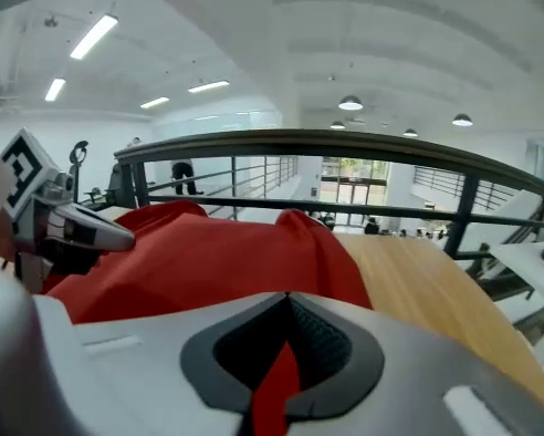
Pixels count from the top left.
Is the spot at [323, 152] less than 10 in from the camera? no
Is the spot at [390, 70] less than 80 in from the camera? no
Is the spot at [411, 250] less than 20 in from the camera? yes
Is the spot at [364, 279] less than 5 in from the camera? no
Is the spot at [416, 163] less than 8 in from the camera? no
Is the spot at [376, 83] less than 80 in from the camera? no
